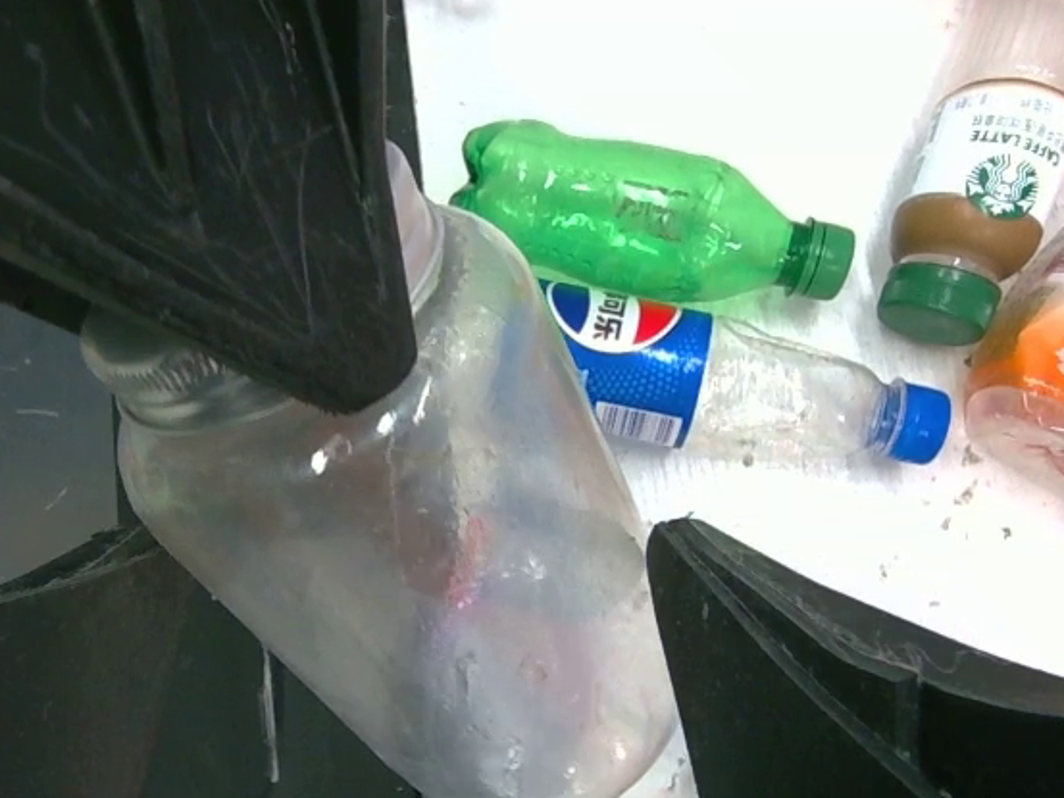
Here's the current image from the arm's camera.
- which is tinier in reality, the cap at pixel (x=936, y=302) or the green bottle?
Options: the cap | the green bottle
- the cap
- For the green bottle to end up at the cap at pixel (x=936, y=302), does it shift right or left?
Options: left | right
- right
